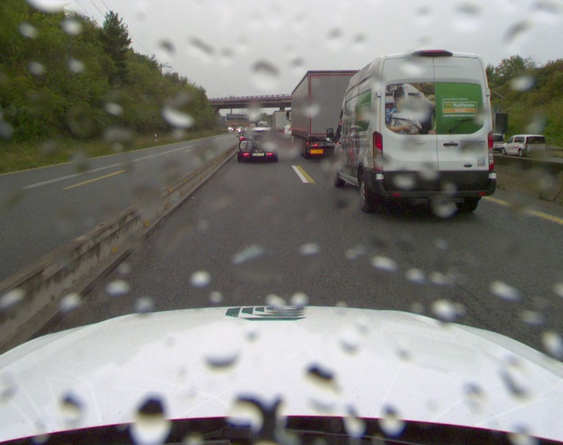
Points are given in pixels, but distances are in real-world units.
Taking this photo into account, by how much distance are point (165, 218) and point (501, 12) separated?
15.1m

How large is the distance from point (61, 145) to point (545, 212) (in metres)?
25.6

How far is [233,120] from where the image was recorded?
1942 centimetres

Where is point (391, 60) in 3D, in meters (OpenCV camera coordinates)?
(1.76, -2.59, 7.48)

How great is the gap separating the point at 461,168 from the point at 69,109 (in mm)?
26937

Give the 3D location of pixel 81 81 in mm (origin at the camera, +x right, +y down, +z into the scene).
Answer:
(-14220, -9717, 31920)

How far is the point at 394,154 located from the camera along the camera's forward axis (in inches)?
299

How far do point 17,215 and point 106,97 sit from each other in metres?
34.9

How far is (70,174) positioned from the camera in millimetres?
15864

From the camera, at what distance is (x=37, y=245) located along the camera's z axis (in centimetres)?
634

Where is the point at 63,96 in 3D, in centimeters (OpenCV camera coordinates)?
(-1461, -825, 3032)

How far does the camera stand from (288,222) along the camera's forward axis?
25.8 ft

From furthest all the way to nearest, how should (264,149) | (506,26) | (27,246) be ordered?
1. (264,149)
2. (506,26)
3. (27,246)

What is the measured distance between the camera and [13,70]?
2511 centimetres

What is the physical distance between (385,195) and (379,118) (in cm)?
120

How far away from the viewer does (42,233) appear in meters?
6.93

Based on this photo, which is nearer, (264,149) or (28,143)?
(264,149)

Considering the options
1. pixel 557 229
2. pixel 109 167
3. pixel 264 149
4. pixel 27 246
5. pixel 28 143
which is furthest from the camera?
pixel 28 143

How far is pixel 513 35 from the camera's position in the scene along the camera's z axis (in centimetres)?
1677

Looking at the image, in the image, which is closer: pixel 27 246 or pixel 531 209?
pixel 27 246

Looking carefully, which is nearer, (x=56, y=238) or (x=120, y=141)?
(x=56, y=238)

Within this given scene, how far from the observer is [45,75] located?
29.2 meters

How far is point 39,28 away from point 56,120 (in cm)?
914
